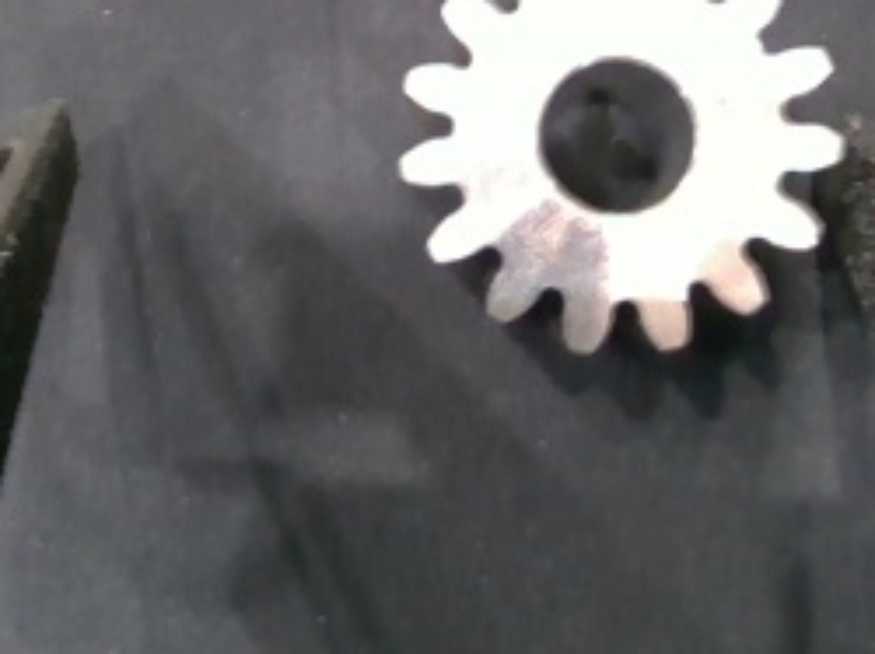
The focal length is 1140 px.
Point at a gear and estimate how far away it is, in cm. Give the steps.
Location: (617, 33)
Opposite edges: (453, 125), (836, 154)
Size in pixels = √((836 - 453)² + (154 - 125)²) = 384 px
Real size ≈ 3.7 cm
Depth = focal length · real size / size in pixels = 1140 · 3.7 / 384 = 11.0 cm
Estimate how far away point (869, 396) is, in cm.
13.2
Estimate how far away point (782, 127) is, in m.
0.110
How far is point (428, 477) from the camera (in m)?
0.136
